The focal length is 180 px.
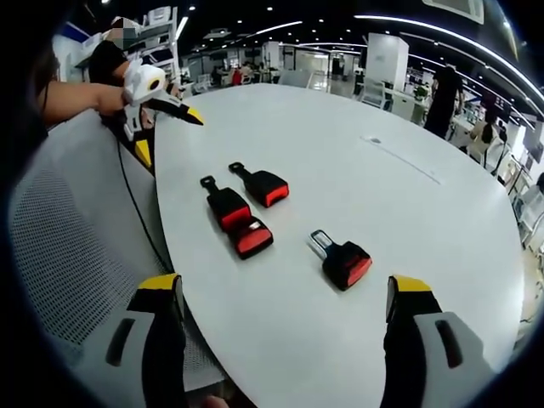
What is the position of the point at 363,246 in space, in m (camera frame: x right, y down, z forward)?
(0.124, 0.064, 0.237)

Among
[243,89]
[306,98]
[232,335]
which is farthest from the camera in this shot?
[243,89]

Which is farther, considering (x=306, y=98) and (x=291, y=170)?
(x=306, y=98)

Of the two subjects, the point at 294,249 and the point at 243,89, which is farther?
the point at 243,89

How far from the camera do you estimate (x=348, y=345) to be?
13.9 centimetres

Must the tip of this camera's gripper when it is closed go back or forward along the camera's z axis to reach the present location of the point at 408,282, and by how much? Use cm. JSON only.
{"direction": "back", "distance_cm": 5.1}

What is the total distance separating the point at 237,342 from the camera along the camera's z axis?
14.4 cm

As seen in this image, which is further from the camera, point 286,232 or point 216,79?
point 216,79

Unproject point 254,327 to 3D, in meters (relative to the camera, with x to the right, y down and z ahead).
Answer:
(-0.026, 0.134, 0.159)

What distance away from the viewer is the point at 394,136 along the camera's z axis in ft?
2.018

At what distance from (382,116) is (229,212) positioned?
986mm

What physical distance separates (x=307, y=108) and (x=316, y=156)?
480 mm

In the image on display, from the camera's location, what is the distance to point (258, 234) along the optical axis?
226 millimetres

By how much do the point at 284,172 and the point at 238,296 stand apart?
259 mm

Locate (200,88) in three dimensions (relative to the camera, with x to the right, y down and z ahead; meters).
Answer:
(-1.814, -2.657, 3.272)

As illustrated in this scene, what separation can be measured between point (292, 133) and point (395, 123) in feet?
2.170

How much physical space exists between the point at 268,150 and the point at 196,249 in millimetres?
310

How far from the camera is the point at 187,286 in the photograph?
0.624 feet

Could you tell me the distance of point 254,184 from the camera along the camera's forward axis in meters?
0.300

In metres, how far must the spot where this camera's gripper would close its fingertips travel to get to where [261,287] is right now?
0.084

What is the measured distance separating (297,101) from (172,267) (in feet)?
3.152

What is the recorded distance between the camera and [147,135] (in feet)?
0.784

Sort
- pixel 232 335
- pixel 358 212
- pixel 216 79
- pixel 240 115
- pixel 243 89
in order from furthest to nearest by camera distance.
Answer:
1. pixel 216 79
2. pixel 243 89
3. pixel 240 115
4. pixel 358 212
5. pixel 232 335

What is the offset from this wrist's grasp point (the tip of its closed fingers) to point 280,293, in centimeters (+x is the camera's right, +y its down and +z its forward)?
(-0.2, 4.3, 6.5)

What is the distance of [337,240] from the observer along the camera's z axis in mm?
247

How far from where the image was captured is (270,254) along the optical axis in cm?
23.1

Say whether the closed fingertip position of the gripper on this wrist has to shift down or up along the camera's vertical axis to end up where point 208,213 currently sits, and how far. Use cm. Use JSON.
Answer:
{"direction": "up", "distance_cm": 4.4}
